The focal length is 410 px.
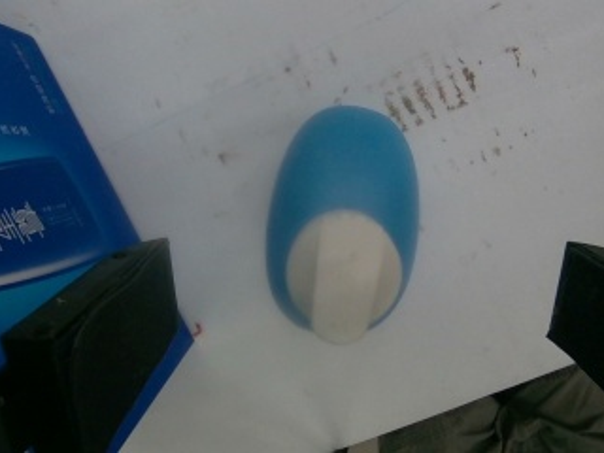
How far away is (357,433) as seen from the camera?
0.34 metres

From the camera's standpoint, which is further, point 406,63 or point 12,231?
point 406,63

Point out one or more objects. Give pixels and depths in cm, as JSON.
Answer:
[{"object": "box", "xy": [6, 189], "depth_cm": 20.8}, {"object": "bottle", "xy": [344, 231], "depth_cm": 11.9}]

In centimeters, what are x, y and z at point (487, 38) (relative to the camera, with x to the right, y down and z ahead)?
(12.6, -12.7, 27.0)

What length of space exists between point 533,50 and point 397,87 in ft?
0.31

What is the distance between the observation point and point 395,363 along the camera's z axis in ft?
1.06

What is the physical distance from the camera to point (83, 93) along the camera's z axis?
0.29m

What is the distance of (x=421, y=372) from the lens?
1.063 ft

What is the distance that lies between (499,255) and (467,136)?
9.3 cm

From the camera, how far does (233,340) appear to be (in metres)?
0.33

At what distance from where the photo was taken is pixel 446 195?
0.962 ft

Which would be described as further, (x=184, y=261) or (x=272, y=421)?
(x=272, y=421)

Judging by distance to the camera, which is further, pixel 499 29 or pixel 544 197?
pixel 544 197

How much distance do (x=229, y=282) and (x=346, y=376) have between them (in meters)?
0.12

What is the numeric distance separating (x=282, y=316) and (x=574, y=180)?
0.784 feet

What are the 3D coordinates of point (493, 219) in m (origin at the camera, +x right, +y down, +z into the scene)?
(0.141, -0.005, 0.295)

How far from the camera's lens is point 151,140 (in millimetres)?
297

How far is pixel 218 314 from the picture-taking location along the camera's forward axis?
32.3 centimetres
